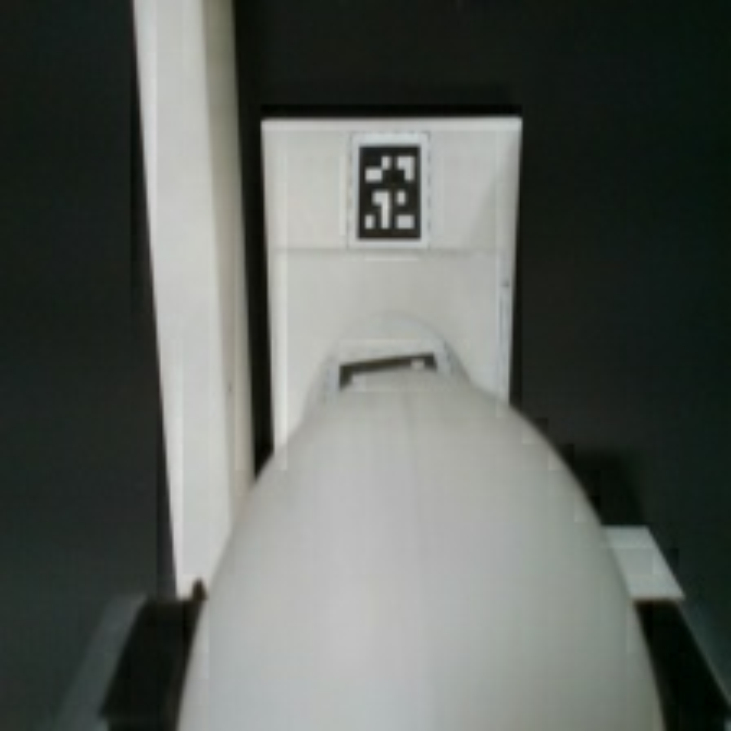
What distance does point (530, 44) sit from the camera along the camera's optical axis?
17.1 cm

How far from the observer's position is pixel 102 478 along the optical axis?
20.3cm

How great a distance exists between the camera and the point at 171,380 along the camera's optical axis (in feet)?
0.535

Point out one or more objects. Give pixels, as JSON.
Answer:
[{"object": "bulb", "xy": [409, 540]}]

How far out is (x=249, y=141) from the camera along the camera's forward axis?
0.587ft

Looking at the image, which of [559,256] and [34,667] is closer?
[559,256]

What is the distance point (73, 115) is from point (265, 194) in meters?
0.070

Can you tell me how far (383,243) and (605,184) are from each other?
0.077 metres

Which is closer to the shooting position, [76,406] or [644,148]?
[644,148]

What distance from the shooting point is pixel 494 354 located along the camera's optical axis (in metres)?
0.178

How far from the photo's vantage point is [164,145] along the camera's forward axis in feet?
0.496

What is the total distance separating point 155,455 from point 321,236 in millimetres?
84

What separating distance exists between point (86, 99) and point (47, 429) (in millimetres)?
74

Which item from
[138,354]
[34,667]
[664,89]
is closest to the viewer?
[664,89]

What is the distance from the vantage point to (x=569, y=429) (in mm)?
192

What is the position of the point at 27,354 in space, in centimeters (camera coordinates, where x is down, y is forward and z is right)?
(-0.1, 19.6, -13.0)

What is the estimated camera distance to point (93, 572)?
20.9 cm

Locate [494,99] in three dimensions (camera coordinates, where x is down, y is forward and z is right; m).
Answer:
(-0.049, 0.174, 0.042)
